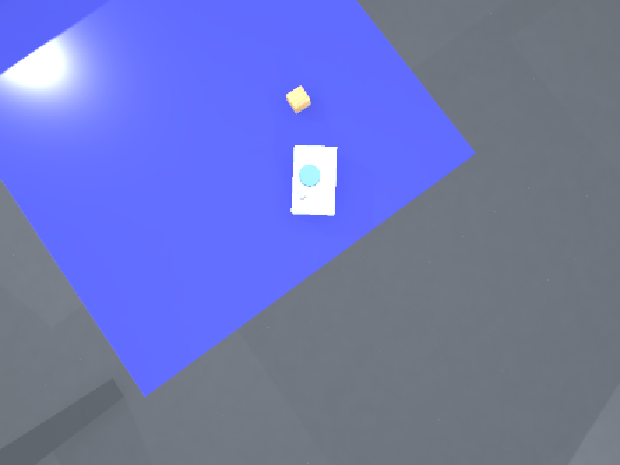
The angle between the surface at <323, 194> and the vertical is 89 deg.
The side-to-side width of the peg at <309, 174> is 49 millimeters.
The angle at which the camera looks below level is 88 deg.
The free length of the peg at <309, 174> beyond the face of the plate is 20 millimeters.
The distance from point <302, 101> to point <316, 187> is 216 millimeters.
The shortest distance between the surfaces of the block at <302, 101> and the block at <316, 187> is 94 millimeters.
